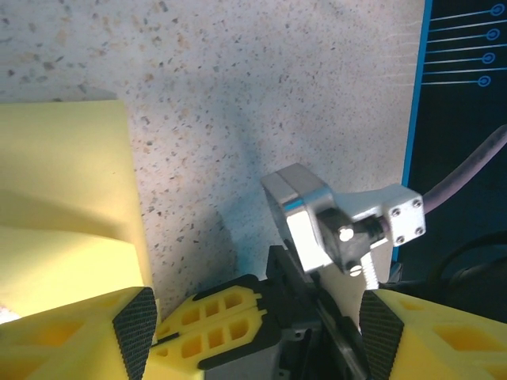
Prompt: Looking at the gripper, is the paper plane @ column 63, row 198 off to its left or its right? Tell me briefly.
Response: I'm going with left.

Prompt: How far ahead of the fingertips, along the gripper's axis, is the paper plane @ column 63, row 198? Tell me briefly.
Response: 4 cm more.

